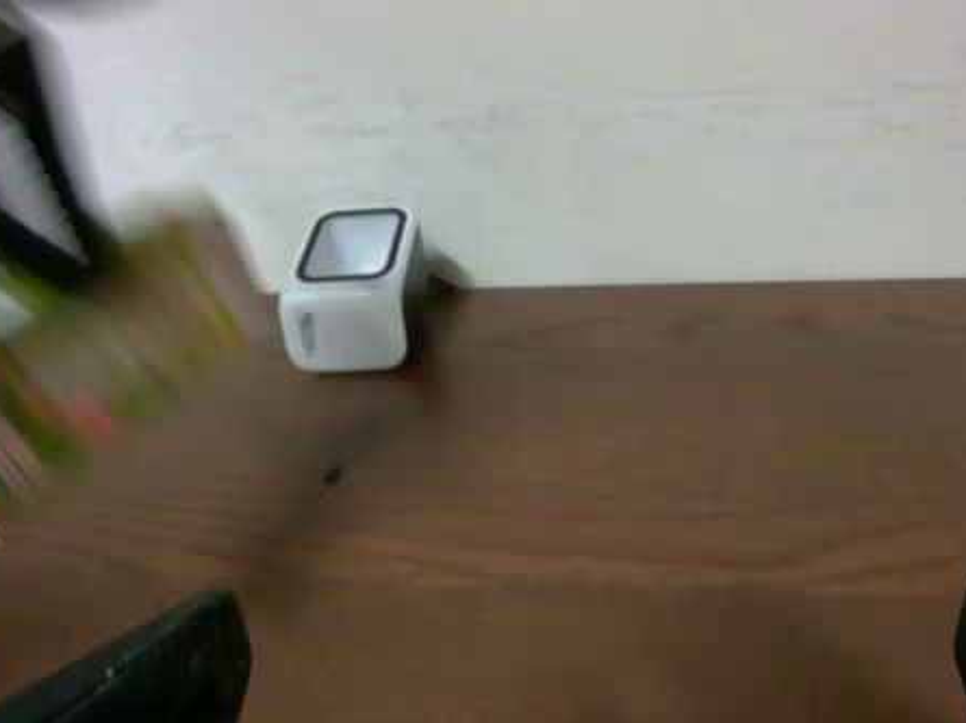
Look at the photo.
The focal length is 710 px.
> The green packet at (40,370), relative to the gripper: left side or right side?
left
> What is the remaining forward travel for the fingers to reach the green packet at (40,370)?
roughly 13.0 centimeters
